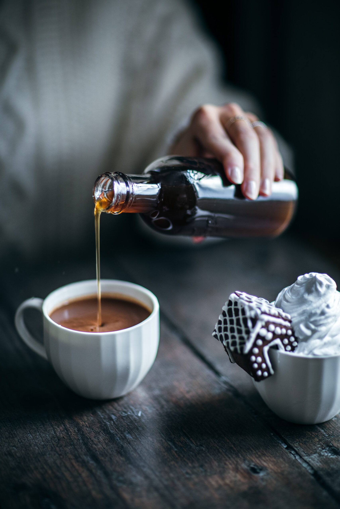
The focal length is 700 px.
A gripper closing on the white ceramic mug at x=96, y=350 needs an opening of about 0.093 m.
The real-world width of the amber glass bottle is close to 0.066 m.
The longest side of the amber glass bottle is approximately 0.173 m.
